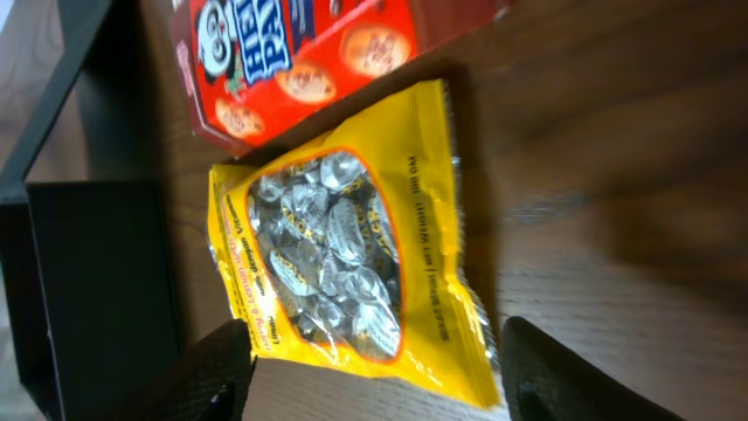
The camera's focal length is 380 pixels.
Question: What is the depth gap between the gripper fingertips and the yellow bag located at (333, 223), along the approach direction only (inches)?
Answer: The approach depth from the fingertips to the yellow bag located at (333, 223) is about 2.2 inches.

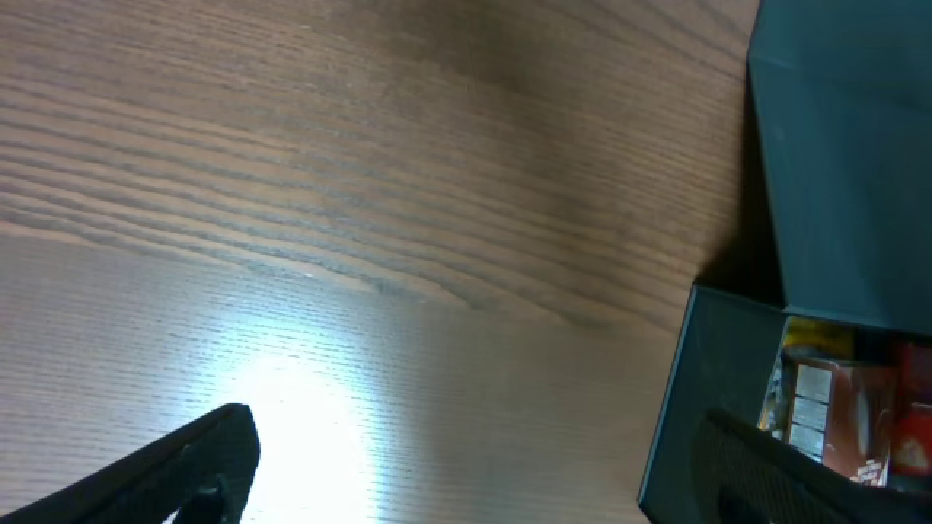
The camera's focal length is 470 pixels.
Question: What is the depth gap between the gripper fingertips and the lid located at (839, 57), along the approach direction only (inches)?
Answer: The approach depth from the fingertips to the lid located at (839, 57) is about 12.0 inches.

